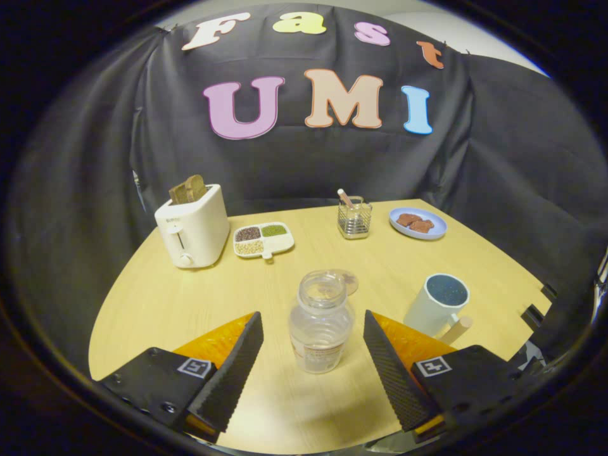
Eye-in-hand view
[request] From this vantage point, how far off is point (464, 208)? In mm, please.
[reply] Approx. 953 millimetres
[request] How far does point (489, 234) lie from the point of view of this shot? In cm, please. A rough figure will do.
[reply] Approx. 82 centimetres
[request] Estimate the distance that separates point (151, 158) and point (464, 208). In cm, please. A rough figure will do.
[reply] Approx. 165 centimetres
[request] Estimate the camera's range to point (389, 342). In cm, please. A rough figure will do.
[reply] Approx. 9 centimetres
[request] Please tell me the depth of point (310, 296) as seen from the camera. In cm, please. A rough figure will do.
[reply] Approx. 15 centimetres
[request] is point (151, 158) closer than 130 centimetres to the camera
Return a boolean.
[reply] True
